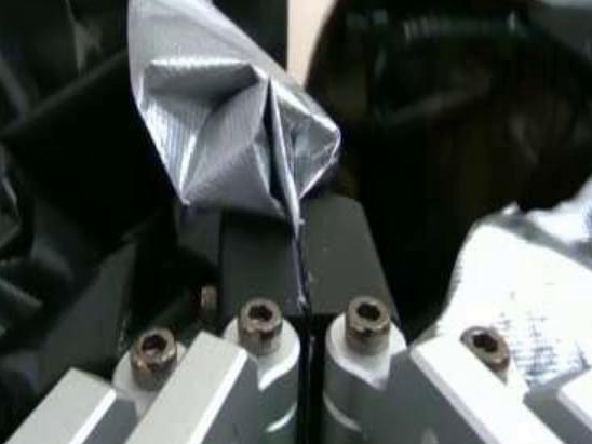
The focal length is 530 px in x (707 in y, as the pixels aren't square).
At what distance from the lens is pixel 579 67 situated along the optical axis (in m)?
0.188

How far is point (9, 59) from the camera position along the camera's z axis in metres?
0.332

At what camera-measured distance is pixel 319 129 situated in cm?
14.3

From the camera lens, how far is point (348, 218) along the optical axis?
137mm

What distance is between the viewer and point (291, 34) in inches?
20.23
